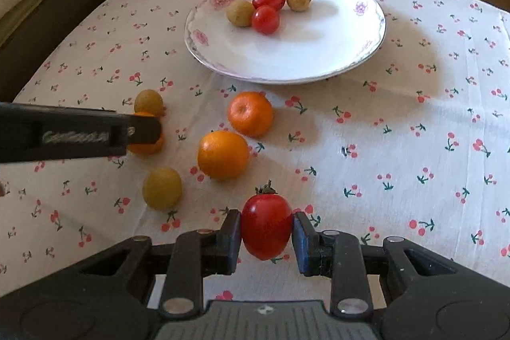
Looking at the picture, would you say the brown fruit at (x=161, y=189) is left or right of the red tomato at (x=266, y=226)?
(A) left (B) right
A
Is the red tomato at (x=266, y=226) more than 1 cm wide from edge to edge?
(A) No (B) Yes
B
